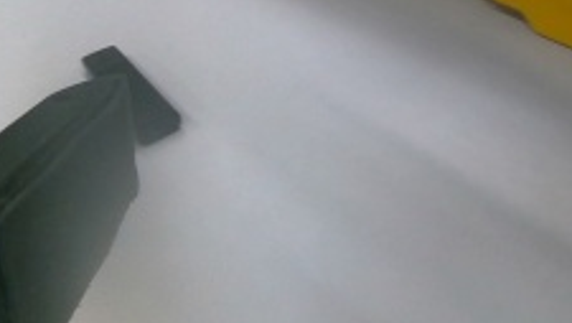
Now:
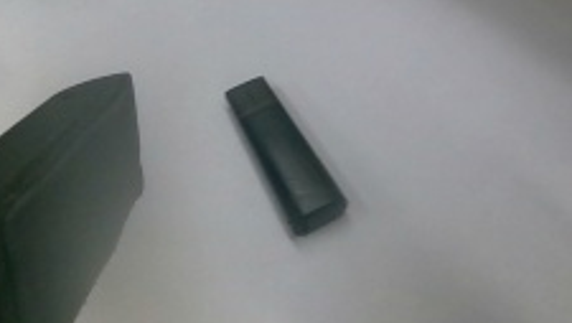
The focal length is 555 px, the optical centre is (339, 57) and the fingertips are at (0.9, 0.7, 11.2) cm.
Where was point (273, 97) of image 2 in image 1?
[122, 58]
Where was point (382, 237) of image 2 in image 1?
[210, 140]
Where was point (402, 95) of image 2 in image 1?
[232, 52]
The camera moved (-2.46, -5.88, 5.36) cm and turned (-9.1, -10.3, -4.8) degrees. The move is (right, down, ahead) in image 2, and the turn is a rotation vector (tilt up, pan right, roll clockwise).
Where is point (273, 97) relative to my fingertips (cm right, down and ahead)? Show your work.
In image 1: (122, 58)
Lens distortion: small
Corrected for the turn = (122, 58) rotated by (9.1, 10.3, 4.8) degrees = (233, -42)
Shift in y = -42 - 97 = -139 px
Pixels from centre = -42 - 57 = -99 px
Depth = (focal length * move down - pixels from centre * move ahead) / shift = (555 * (-5.88) - (-99) * 5.36) / (-139) = (-3263.4 - (-530.64)) / (-139) = -2732.76 / (-139) = 19.7 cm
Right of the camera = (x - centre x) * depth / focal length = (273 - 339) * 19.7 / 555 = -2.3 cm
Down from the camera = (y - centre y) * depth / focal length = (97 - 57) * 19.7 / 555 = 1.4 cm
Offset = (right, down, depth) - fingertips = (-2.3, 1.4, 19.7) - (0.9, 0.7, 11.2) = (-3.2, 0.7, 8.5) cm
Would the fingertips close on that exact spot? no
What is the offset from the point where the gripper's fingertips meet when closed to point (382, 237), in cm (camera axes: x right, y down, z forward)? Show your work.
In image 1: (210, 140)
Lens distortion: small
Corrected for the turn = (210, 140) rotated by (9.1, 10.3, 4.8) degrees = (310, 44)
Shift in y = 44 - 237 = -193 px
Pixels from centre = 44 - 57 = -13 px
Depth = (focal length * move down - pixels from centre * move ahead) / shift = (555 * (-5.88) - (-13) * 5.36) / (-193) = (-3263.4 - (-69.68)) / (-193) = -3193.72 / (-193) = 16.5 cm
Right of the camera = (x - centre x) * depth / focal length = (382 - 339) * 16.5 / 555 = 1.3 cm
Down from the camera = (y - centre y) * depth / focal length = (237 - 57) * 16.5 / 555 = 5.4 cm
Offset = (right, down, depth) - fingertips = (1.3, 5.4, 16.5) - (0.9, 0.7, 11.2) = (0.4, 4.7, 5.3) cm
Would the fingertips close on that exact spot? no
